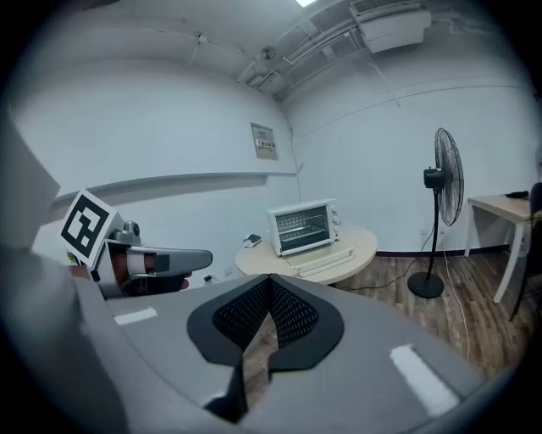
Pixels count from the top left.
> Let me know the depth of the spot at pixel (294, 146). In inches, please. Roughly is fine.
85 inches
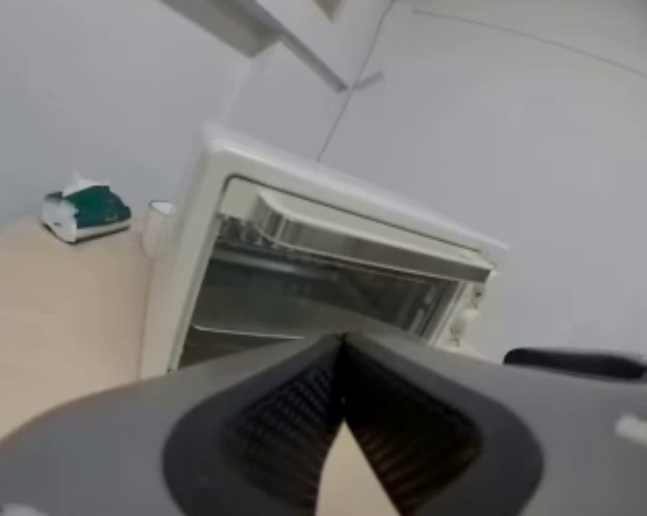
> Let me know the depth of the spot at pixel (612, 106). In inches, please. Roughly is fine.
44 inches
